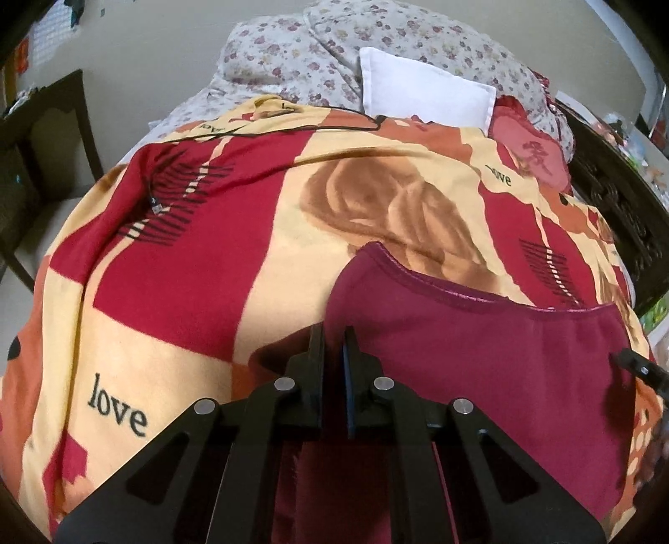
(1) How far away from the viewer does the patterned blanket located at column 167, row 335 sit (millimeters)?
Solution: From the lens, the patterned blanket located at column 167, row 335 is about 129 millimeters away.
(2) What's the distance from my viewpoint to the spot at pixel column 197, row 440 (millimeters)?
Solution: The spot at pixel column 197, row 440 is at a depth of 51 millimeters.
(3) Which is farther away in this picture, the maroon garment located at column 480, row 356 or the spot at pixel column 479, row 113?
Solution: Out of the maroon garment located at column 480, row 356 and the spot at pixel column 479, row 113, the one further from the camera is the spot at pixel column 479, row 113.
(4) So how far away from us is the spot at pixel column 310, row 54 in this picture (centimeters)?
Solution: The distance between the lens and the spot at pixel column 310, row 54 is 49.6 centimeters.
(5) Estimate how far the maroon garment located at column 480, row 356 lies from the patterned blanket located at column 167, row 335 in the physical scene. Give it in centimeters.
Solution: The 3D distance between the patterned blanket located at column 167, row 335 and the maroon garment located at column 480, row 356 comes to 18.9 centimeters.
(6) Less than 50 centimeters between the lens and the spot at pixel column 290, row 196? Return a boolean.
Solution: true
